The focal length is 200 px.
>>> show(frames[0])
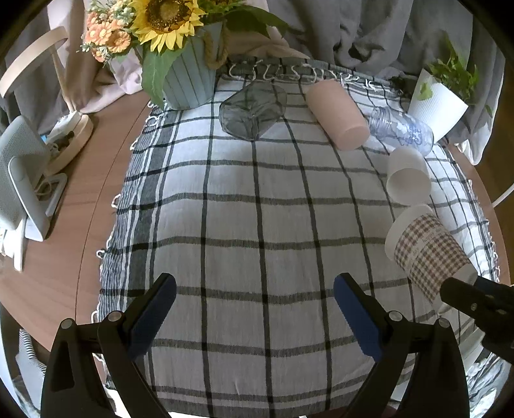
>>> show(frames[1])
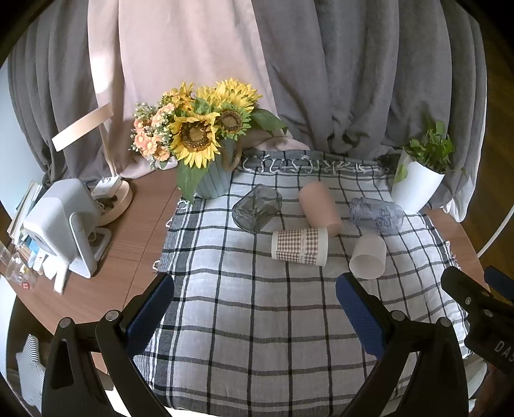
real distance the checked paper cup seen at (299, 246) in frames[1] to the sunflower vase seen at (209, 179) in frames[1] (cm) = 24.5
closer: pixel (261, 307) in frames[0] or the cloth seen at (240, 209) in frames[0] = pixel (261, 307) in frames[0]
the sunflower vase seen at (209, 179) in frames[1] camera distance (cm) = 42.5
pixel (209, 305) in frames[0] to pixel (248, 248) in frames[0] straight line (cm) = 6.8
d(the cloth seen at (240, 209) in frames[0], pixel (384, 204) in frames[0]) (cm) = 18.8
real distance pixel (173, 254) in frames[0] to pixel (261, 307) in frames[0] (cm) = 10.4
